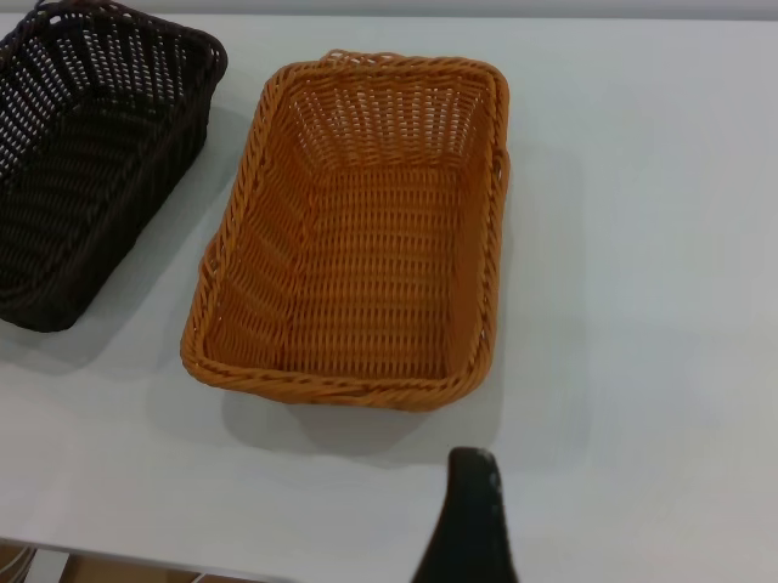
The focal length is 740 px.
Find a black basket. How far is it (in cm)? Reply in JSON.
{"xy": [85, 158], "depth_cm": 65.1}
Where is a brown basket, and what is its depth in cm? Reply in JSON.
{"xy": [359, 243], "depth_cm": 57.1}
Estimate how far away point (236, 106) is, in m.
0.686
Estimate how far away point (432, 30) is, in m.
0.712
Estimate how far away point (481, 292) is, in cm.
43.8
